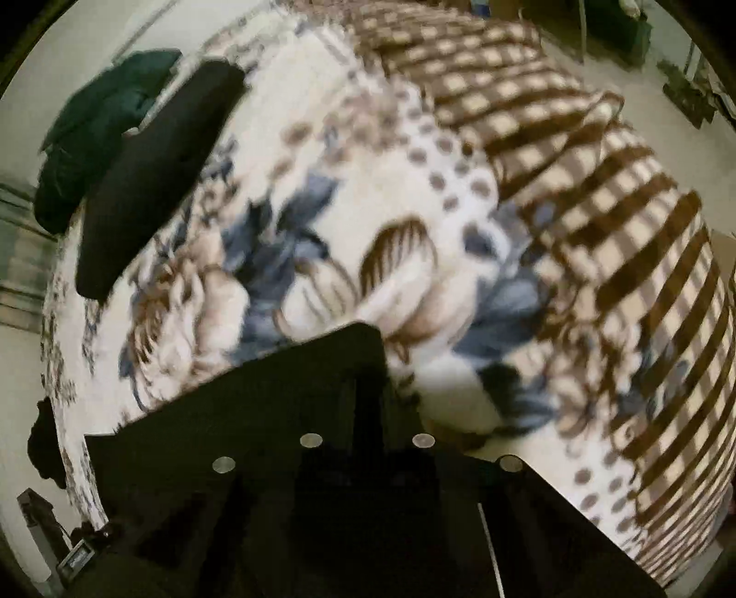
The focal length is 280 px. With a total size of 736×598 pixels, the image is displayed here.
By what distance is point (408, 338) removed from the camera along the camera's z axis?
14.1cm

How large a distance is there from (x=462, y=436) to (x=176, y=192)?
1.159ft

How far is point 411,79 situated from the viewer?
0.17 meters

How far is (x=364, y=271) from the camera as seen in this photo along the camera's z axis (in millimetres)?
155

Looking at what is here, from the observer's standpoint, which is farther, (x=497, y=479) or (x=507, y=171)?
(x=507, y=171)

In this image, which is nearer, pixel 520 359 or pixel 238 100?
pixel 520 359

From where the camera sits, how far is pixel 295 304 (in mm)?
169

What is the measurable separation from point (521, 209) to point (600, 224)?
0.05m

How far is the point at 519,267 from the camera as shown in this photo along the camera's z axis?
0.13 meters

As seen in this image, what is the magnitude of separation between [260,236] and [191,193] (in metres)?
0.15

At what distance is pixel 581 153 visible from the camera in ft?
0.38

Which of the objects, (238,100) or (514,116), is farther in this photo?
(238,100)

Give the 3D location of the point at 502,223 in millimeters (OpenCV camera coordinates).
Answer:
(70, -46, 131)

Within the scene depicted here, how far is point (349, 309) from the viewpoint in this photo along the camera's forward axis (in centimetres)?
15.5

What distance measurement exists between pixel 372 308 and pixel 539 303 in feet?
0.29

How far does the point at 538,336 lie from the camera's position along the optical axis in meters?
0.12

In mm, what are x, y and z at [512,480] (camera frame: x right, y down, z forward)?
(43, 50, 65)
